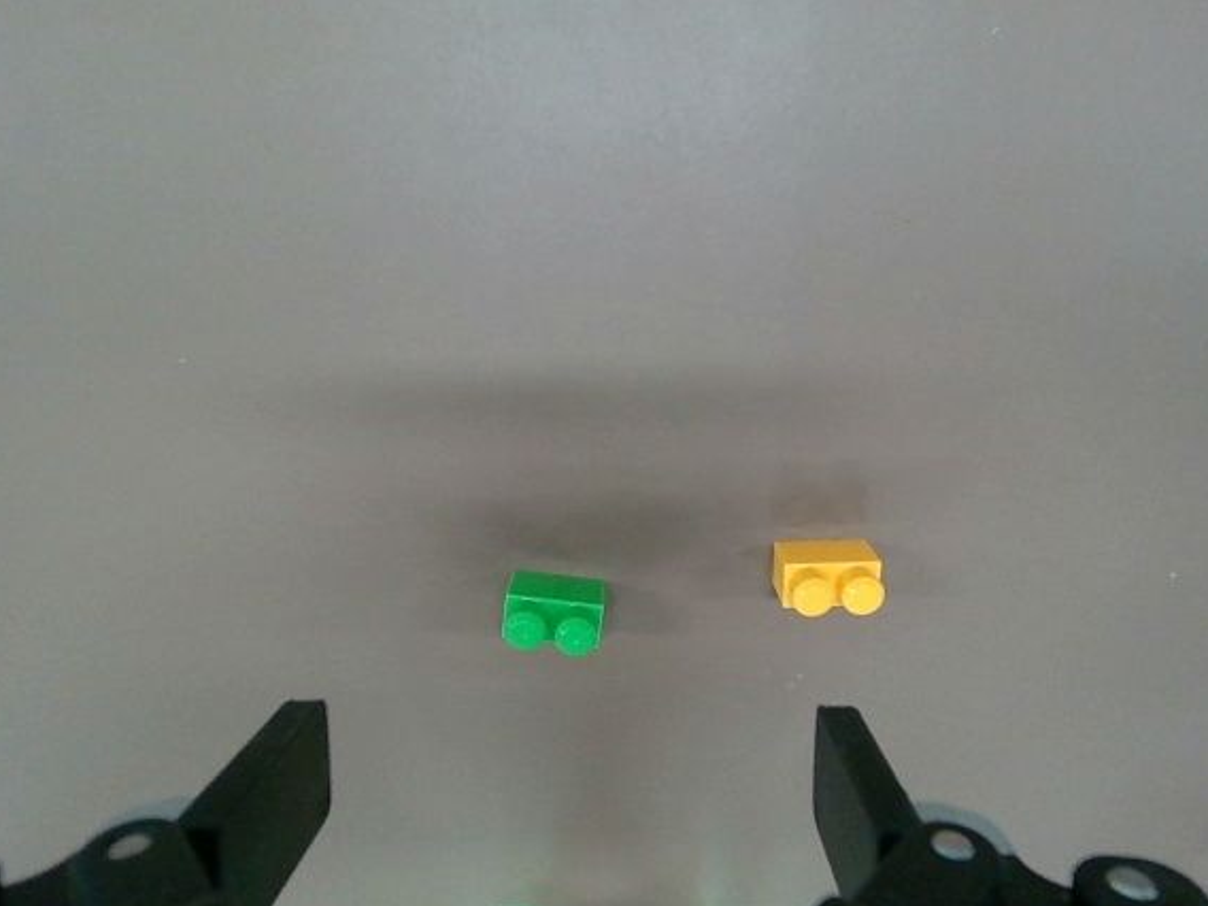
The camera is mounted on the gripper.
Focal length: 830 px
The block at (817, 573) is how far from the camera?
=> About 51.9cm
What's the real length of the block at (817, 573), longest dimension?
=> About 6.7cm
